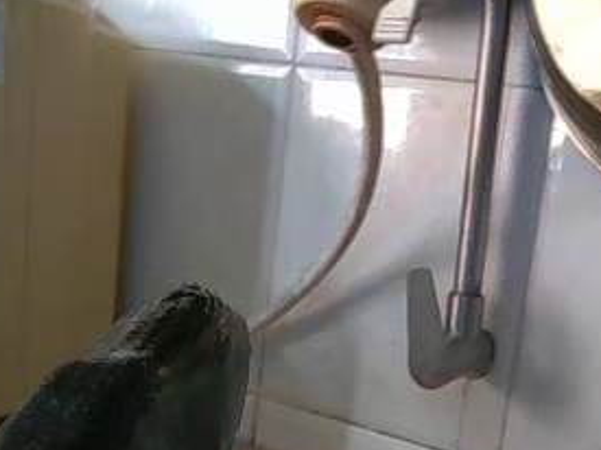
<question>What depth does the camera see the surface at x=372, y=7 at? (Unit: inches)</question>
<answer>approx. 14.2 inches</answer>
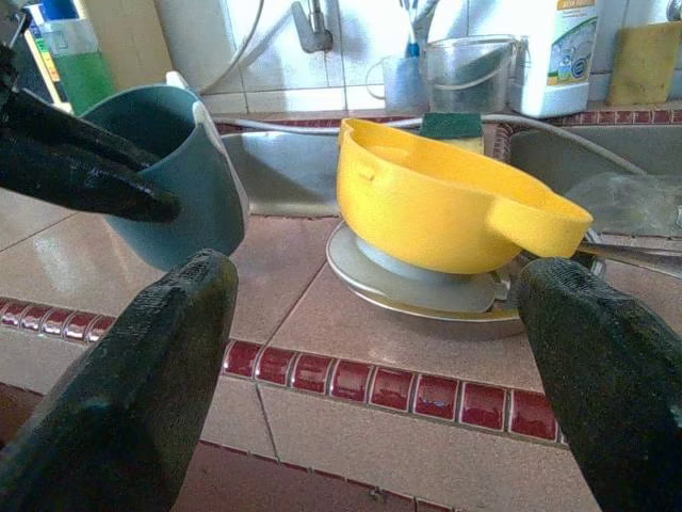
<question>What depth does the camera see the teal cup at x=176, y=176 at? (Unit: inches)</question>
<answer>approx. 8.3 inches</answer>
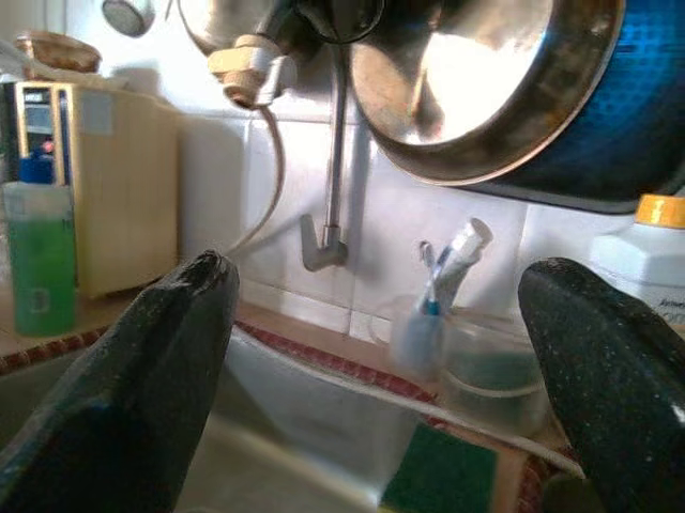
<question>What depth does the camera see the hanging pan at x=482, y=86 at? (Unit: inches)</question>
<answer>approx. 14.8 inches</answer>
